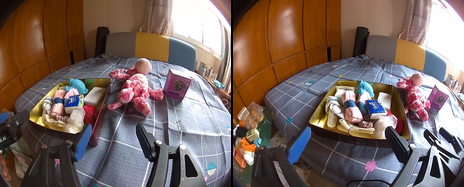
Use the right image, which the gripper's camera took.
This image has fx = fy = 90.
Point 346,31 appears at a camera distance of 111 cm.
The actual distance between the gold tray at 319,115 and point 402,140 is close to 26 cm.
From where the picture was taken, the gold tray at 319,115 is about 28 cm away.
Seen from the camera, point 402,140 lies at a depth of 7 cm.
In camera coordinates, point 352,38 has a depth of 114 cm.
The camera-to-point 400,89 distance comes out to 43 cm.
